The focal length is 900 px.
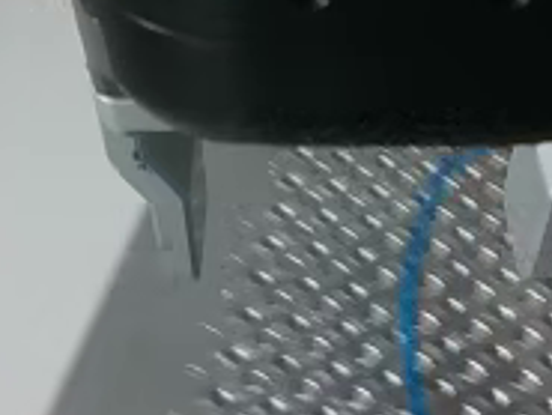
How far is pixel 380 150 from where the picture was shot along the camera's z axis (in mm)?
434

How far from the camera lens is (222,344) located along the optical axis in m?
0.359

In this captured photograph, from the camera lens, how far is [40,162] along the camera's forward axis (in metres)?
1.409

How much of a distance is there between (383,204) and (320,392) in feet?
0.338

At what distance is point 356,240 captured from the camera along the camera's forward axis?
39.4cm

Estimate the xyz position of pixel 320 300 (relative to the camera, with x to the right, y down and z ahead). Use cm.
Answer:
(1.8, 3.8, 37.3)

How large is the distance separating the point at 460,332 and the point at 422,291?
0.025 metres

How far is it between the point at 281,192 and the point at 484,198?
0.303ft

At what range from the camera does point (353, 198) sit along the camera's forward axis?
0.413 m

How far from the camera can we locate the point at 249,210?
410 millimetres

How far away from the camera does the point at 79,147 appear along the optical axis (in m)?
1.437

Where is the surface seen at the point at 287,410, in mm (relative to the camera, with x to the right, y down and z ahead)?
(4, 75, 338)

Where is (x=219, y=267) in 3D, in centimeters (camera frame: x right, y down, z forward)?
(-2.4, 2.6, 38.8)

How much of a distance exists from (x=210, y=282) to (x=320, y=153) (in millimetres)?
92

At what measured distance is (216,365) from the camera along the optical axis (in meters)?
0.352

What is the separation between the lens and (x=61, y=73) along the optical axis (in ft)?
5.141
